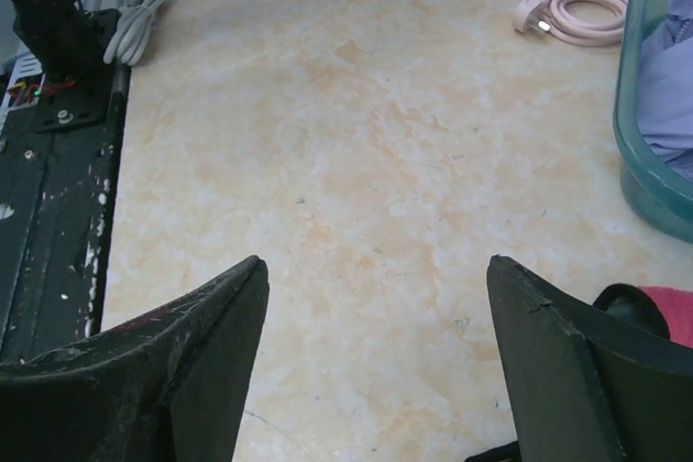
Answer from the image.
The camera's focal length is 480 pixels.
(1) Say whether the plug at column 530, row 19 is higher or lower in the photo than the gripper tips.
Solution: Higher.
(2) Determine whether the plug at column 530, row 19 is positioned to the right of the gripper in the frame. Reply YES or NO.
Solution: YES
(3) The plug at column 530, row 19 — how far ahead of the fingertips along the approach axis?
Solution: 15.4 inches.
